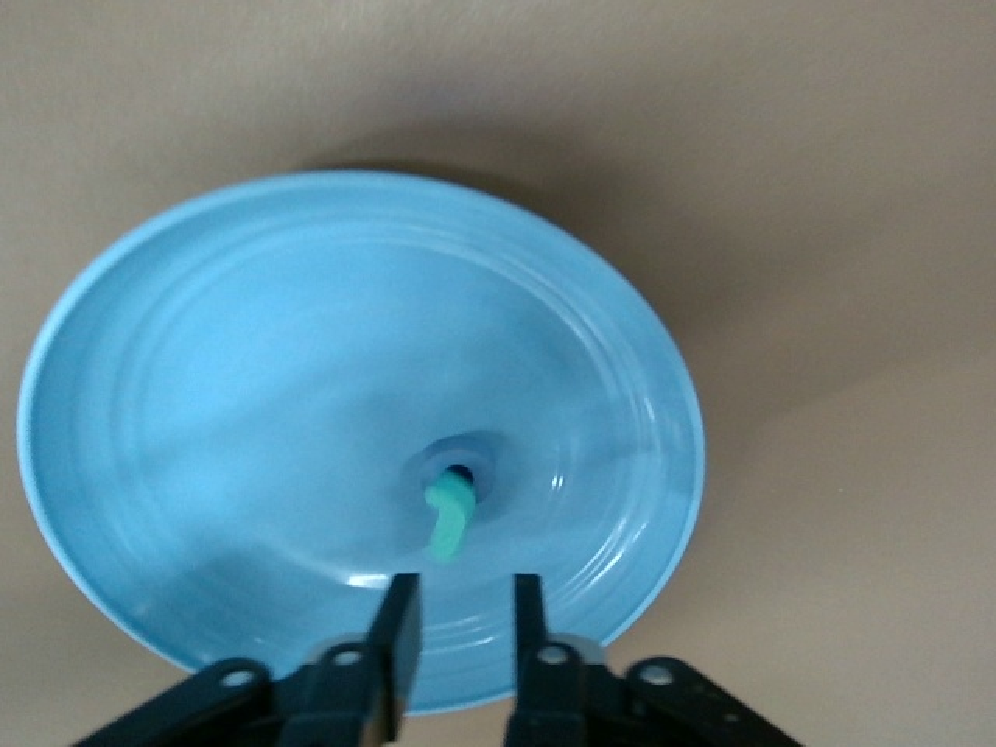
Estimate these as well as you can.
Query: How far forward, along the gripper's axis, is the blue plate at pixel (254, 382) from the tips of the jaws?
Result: 2.1 centimetres.
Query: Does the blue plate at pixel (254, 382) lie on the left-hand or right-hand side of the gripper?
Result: Left.
